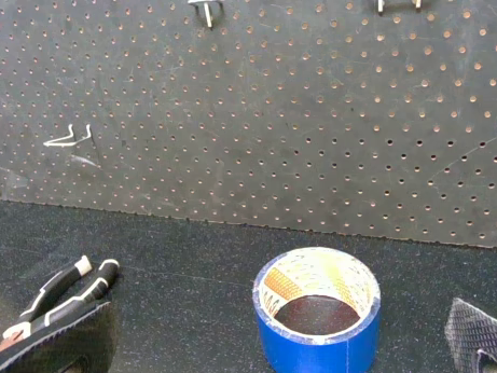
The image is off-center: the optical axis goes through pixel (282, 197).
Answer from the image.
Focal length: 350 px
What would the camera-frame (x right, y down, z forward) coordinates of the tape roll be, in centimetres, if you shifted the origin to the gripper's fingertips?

(2.2, 7.3, 12.4)

